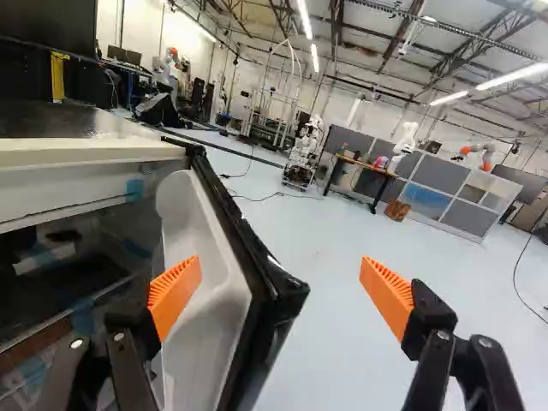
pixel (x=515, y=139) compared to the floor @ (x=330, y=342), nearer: The floor @ (x=330, y=342).
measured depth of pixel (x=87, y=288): 0.5 m.
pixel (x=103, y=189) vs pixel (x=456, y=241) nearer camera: Pixel (x=103, y=189).
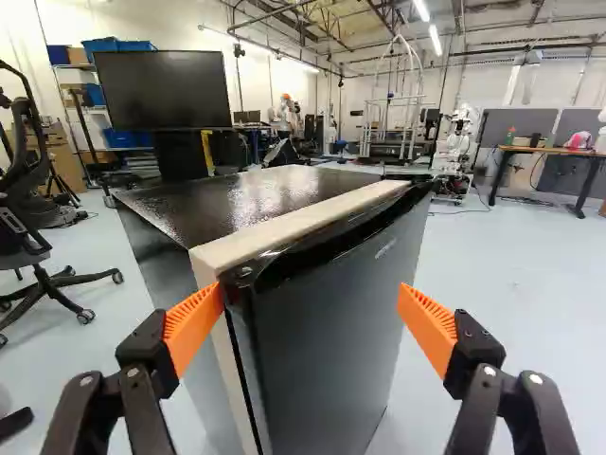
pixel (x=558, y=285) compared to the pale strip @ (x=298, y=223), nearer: The pale strip @ (x=298, y=223).
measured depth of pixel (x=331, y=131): 8.7 m.
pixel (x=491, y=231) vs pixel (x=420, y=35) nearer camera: Pixel (x=491, y=231).
